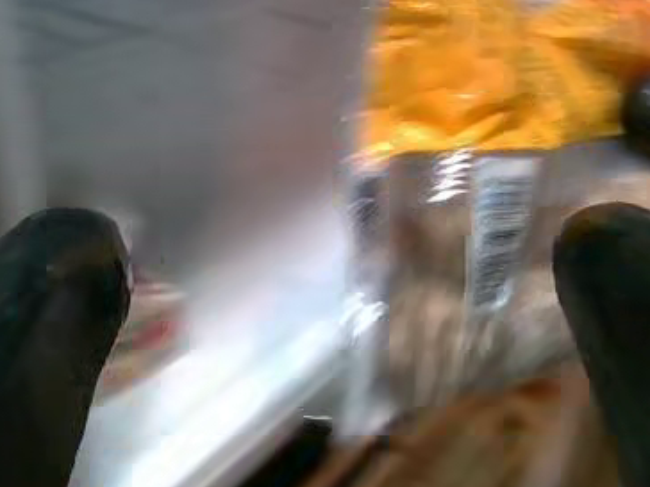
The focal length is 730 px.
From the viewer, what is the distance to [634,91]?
176 millimetres

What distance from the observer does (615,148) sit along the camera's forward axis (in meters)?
0.17

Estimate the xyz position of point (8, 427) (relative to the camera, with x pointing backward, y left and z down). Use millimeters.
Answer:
(-66, 29, 17)

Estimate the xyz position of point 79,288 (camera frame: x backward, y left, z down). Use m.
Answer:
(-0.081, 0.028, 0.005)

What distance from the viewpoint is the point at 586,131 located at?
171mm

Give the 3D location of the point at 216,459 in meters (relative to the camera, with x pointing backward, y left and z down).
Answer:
(-0.332, 0.049, 0.097)

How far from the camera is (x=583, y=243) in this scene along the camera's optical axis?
0.10 metres

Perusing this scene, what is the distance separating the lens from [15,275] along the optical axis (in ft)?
0.24

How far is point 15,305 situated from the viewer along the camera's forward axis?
0.07m

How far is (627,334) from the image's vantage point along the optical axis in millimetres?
87

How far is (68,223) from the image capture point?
8.5cm

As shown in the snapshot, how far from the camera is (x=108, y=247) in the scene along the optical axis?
89 millimetres
